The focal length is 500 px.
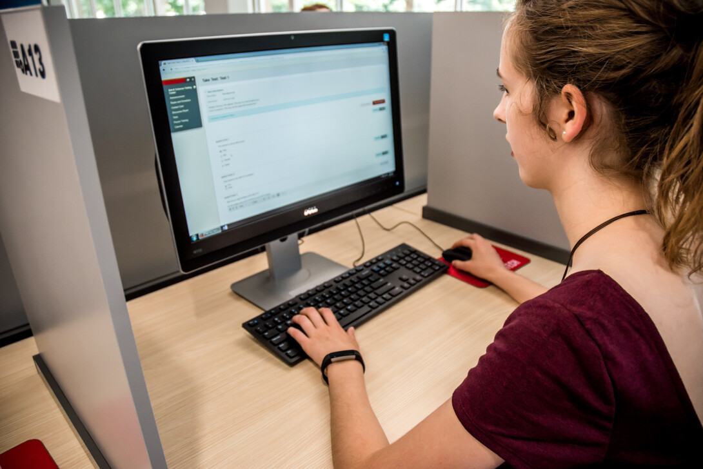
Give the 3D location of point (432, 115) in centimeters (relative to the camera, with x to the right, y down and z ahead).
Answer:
(21, -30, 127)

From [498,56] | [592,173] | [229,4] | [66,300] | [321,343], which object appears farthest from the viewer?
[229,4]

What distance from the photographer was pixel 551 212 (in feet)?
3.57

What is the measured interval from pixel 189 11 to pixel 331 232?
5.22 m

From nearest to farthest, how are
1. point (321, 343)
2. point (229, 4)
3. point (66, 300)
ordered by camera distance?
point (66, 300), point (321, 343), point (229, 4)

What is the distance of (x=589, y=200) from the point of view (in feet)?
2.08

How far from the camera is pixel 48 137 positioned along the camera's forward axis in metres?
0.39

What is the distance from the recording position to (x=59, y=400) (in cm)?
73

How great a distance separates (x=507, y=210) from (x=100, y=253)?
3.22ft

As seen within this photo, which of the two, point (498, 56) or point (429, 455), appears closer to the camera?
point (429, 455)

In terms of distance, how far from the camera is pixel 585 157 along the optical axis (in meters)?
0.63

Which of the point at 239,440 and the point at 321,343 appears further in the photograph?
the point at 321,343

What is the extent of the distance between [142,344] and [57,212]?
475 millimetres

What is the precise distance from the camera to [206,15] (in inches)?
36.1

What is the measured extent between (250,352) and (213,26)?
608 mm

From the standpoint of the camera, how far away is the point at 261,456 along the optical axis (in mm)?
627

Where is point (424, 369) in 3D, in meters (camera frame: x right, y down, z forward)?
(0.11, 0.21, 0.77)

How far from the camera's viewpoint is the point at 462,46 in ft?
3.76

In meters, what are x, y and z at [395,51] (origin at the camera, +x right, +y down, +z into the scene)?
(0.09, -0.38, 1.02)

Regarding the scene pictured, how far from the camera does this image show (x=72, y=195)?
38 cm

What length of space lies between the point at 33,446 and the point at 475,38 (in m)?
1.10

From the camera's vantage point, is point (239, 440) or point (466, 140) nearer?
point (239, 440)

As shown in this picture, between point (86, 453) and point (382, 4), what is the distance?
11.8 feet
